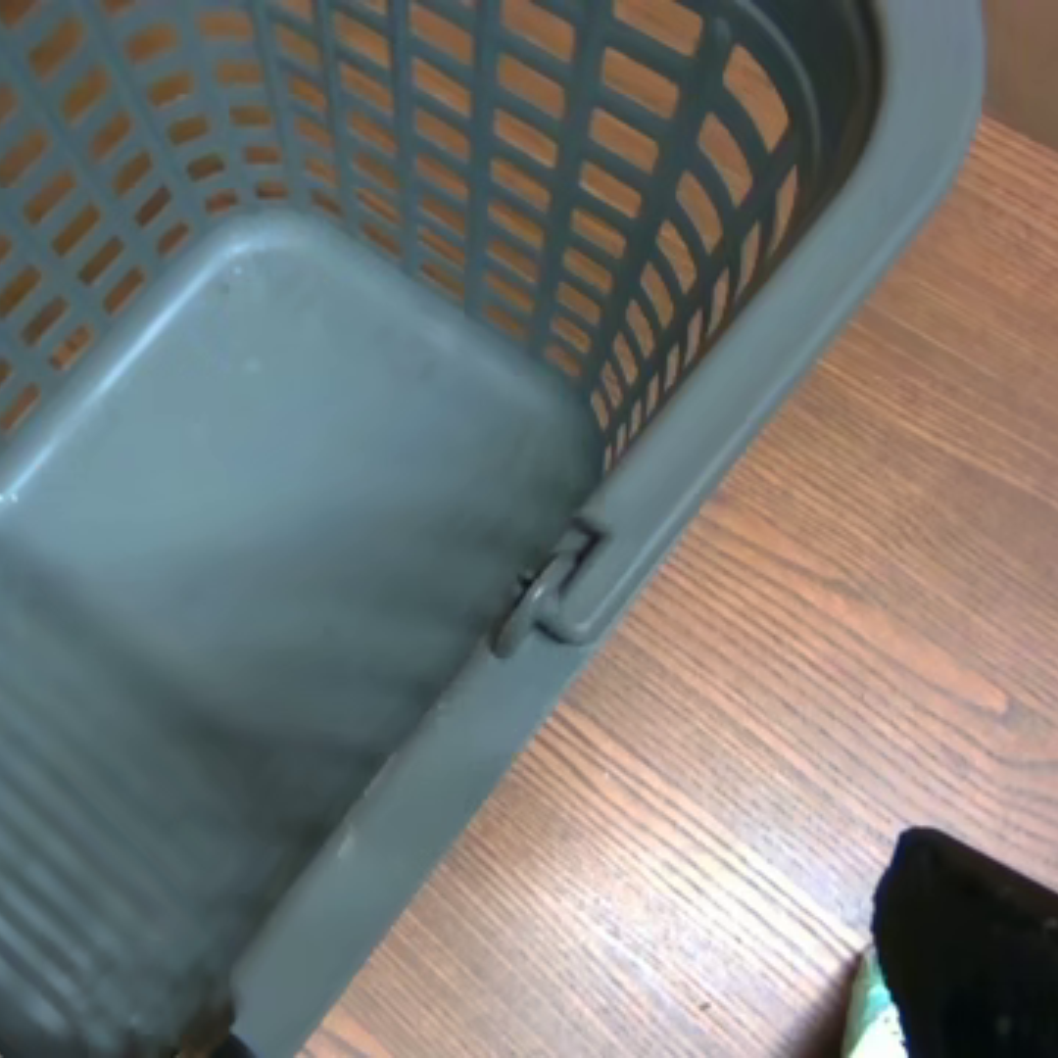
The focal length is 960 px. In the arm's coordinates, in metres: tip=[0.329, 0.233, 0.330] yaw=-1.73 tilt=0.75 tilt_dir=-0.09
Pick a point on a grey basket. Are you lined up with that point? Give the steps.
Grey basket: pixel (139, 371)
Spot straight below the gripper: (436, 848)
Offset right in the picture ~ -0.151 m
Offset up in the picture ~ 0.205 m
Picture right, in the arm's axes = (cos(yaw), sin(yaw)) = (cos(-1.73), sin(-1.73)) = (-0.159, -0.987)
Picture up, in the arm's axes = (-sin(yaw), cos(yaw)) = (0.987, -0.159)
Move = offset right * picture right + offset up * picture up = -0.151 * (-0.159, -0.987) + 0.205 * (0.987, -0.159) = (0.226, 0.116) m
Target = tip + move = (0.329, 0.233) + (0.226, 0.116) = (0.555, 0.349) m
Length of the move = sqrt(0.226**2 + 0.116**2) = 0.254 m
Lined up (within 0.02 m)? 0.254 >= 0.02, so no
